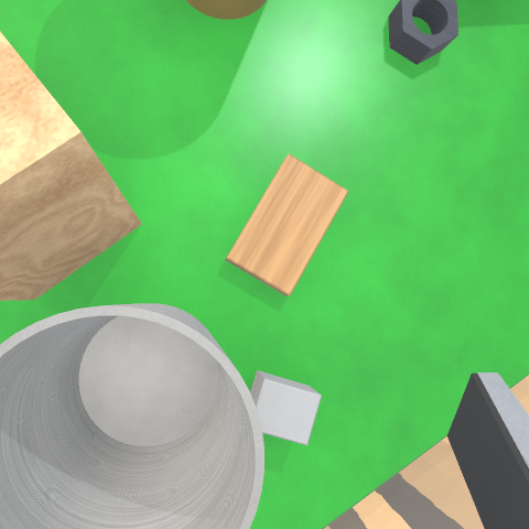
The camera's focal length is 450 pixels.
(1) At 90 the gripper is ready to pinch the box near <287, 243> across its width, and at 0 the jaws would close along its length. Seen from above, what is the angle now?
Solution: About 60 deg
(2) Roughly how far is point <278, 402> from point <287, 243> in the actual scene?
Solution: About 8 centimetres
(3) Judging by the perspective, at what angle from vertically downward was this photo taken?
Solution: About 10 deg
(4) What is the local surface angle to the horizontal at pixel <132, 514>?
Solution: About 89 deg
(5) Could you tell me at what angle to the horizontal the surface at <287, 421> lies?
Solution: About 0 deg
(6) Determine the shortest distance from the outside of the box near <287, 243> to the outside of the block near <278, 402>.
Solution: About 4 centimetres
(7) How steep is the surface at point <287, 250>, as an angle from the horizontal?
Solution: About 0 deg
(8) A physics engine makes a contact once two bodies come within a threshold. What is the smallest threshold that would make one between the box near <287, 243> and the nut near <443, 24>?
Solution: About 9 centimetres
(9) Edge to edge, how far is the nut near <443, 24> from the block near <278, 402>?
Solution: About 19 centimetres
